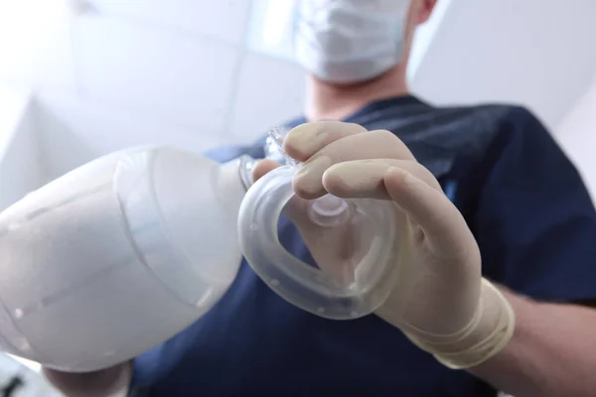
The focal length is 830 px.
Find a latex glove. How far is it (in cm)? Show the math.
Pixel: (427, 230)
Edge pixels: (312, 123), (495, 351)
Size in pixels = √((495 − 312)² + (351 − 123)²) = 292 px
Physical size ≈ 16.4 cm
Distance from the camera = focal length × physical size ÷ size in pixels = 830 × 16.4 ÷ 292 = 46.6 cm
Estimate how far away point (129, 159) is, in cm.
53.0
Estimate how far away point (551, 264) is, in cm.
59.1
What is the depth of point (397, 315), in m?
0.510
